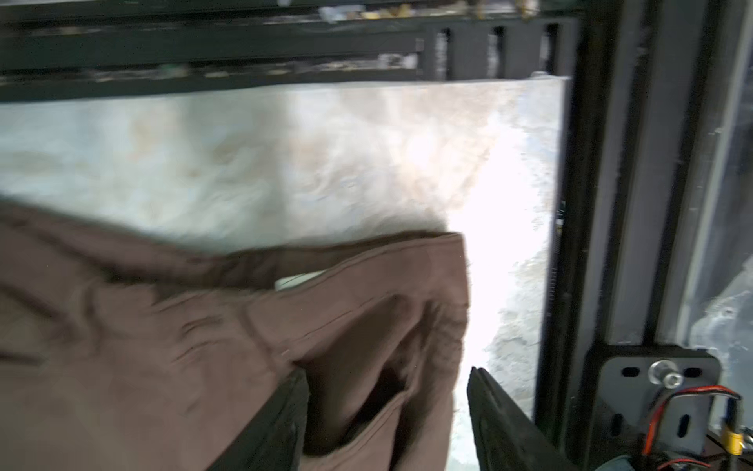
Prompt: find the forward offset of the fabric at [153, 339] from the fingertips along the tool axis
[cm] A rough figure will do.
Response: approx. 5 centimetres

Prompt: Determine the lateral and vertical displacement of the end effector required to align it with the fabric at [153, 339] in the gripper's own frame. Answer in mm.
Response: left by 136 millimetres, down by 35 millimetres

